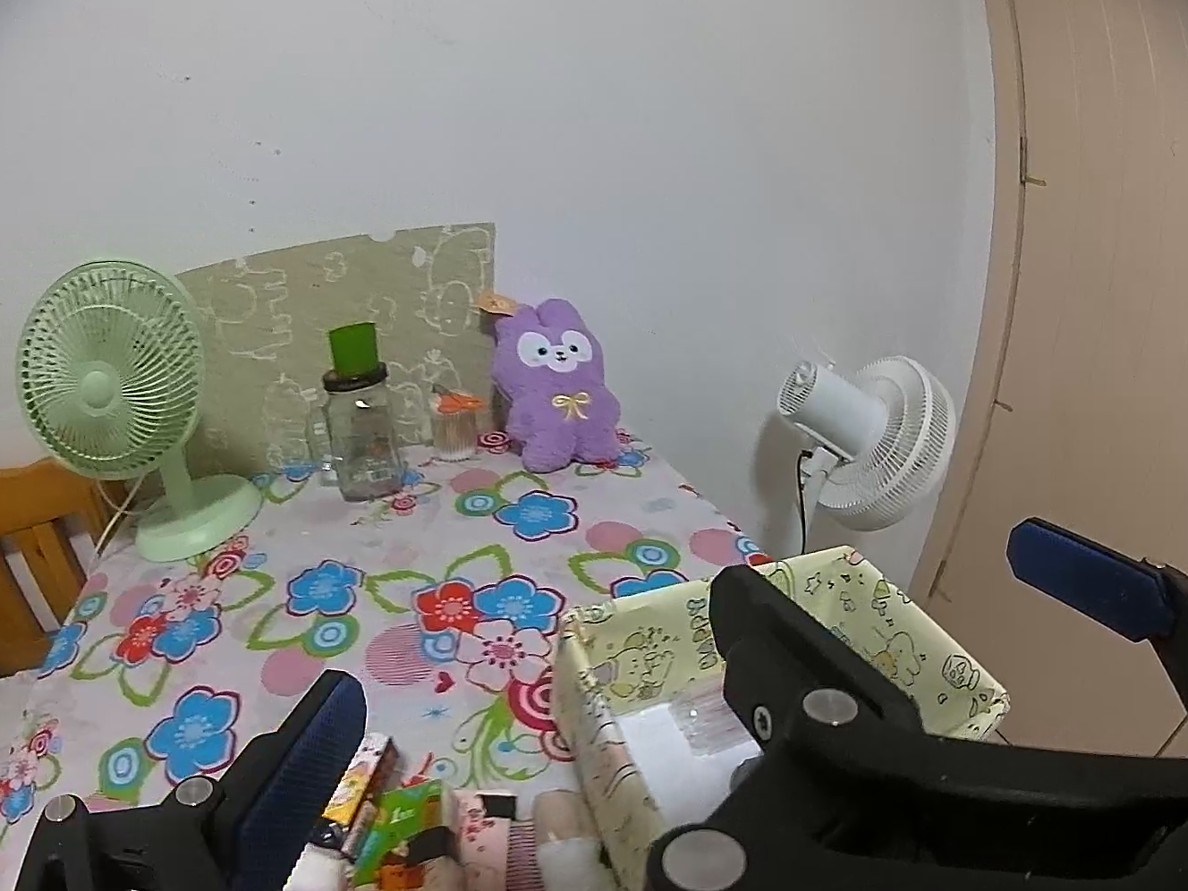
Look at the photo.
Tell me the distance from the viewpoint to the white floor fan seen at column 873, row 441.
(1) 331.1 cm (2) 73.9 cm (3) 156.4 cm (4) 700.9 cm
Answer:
2
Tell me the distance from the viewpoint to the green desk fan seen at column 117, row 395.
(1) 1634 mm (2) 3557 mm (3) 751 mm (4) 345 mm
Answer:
4
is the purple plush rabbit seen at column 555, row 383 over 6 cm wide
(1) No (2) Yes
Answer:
2
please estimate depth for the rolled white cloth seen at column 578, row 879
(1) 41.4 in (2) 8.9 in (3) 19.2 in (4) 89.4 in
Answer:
2
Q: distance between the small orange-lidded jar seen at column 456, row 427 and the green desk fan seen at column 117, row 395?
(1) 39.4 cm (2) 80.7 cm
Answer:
1
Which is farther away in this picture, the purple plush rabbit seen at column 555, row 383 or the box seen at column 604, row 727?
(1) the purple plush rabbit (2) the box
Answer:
1
